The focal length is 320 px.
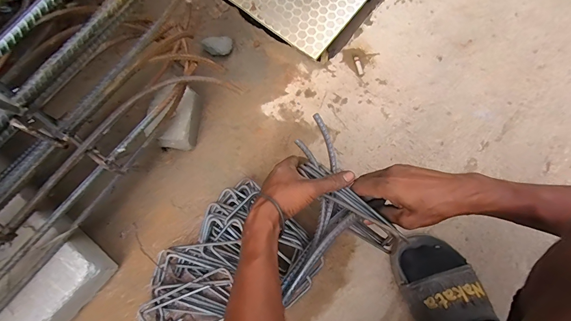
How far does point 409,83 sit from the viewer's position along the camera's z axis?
0.602 metres

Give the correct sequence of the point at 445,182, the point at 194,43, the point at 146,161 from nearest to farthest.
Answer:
the point at 445,182 → the point at 146,161 → the point at 194,43

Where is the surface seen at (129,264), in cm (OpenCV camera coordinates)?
(-24.8, 16.5, 51.5)

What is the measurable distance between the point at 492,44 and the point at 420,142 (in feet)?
0.825

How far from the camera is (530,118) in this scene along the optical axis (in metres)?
0.584

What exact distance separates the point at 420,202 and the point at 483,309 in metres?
0.216

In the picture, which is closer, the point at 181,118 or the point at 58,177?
the point at 58,177

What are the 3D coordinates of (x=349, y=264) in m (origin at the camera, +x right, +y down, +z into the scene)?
(0.103, 0.165, 0.516)

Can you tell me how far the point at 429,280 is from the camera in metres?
0.470

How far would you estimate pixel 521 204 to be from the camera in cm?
33.1

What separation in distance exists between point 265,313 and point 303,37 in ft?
1.686

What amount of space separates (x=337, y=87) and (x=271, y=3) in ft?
0.734

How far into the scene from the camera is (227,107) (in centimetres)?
59.8

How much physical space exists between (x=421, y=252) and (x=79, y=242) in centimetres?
51.5

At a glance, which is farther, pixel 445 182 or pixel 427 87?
pixel 427 87

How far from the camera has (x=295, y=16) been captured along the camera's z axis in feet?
2.108

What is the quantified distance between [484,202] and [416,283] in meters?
0.189

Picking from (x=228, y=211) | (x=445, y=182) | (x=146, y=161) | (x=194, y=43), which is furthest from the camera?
(x=194, y=43)

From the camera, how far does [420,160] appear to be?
1.843ft

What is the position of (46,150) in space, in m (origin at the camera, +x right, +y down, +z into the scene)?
(-0.239, -0.010, 0.324)

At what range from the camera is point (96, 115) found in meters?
0.585

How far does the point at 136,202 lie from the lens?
545mm

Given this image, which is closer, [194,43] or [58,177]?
[58,177]
